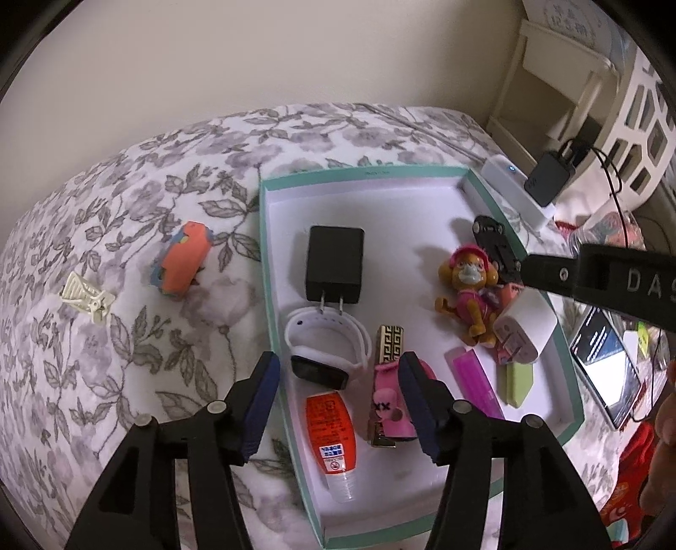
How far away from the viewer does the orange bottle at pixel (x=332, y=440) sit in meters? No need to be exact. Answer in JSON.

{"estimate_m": 0.14}

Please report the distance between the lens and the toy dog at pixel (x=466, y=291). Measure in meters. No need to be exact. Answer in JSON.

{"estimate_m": 0.18}

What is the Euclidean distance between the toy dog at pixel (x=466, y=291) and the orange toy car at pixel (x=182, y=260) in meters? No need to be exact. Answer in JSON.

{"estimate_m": 0.23}

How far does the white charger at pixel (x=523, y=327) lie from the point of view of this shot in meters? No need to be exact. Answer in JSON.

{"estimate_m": 0.14}

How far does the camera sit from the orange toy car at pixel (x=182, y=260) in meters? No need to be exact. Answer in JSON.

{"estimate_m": 0.19}

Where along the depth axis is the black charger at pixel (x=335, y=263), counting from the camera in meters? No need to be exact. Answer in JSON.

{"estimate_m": 0.18}

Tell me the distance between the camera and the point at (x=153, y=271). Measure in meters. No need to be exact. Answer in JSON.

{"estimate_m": 0.19}

